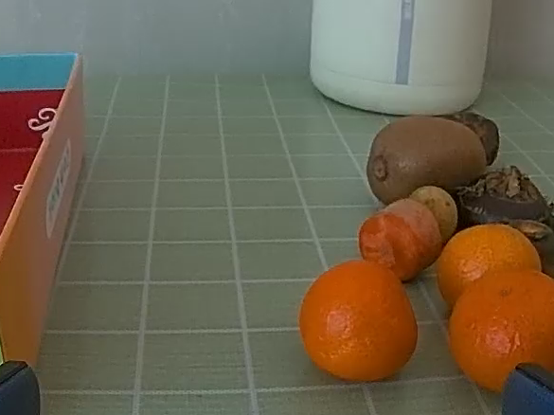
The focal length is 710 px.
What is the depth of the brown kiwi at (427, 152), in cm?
35.2
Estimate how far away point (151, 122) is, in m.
0.452
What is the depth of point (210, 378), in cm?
22.7
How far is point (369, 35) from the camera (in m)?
0.456
